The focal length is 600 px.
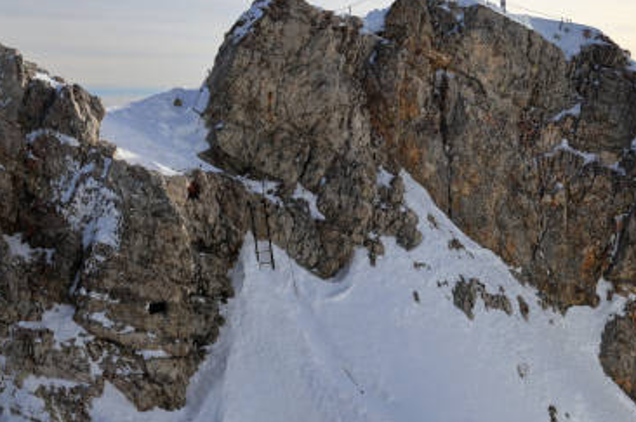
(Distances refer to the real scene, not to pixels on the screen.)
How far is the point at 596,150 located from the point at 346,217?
17.2m

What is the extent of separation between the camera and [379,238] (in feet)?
90.7

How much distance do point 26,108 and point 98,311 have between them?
7.44 m

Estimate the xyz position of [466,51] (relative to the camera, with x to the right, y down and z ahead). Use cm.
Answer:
(823, -886, 3276)

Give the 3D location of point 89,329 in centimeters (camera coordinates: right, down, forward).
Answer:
(-733, 377, 1973)

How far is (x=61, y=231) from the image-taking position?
2026cm

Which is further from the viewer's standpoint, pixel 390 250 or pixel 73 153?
pixel 390 250

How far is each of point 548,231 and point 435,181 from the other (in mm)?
7793

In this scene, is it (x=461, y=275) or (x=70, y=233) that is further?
(x=461, y=275)

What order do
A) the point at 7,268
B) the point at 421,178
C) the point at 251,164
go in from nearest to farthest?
the point at 7,268
the point at 251,164
the point at 421,178

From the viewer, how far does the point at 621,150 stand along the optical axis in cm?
3446

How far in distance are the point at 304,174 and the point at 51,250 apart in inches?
443

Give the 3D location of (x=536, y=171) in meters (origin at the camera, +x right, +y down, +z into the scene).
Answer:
(12.40, -2.30, 33.93)

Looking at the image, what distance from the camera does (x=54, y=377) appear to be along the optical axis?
18.5 metres

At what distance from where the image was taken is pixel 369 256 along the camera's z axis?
26913mm

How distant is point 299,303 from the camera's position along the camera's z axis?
78.2 feet

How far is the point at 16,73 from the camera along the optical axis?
20.7 meters

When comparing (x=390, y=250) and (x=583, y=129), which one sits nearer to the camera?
(x=390, y=250)

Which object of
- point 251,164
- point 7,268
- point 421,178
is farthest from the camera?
point 421,178

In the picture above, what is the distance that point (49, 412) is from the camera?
1779 cm

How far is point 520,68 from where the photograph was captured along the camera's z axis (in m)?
33.9

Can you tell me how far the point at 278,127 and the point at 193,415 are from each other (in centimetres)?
1301

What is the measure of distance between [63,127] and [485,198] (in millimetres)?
21442
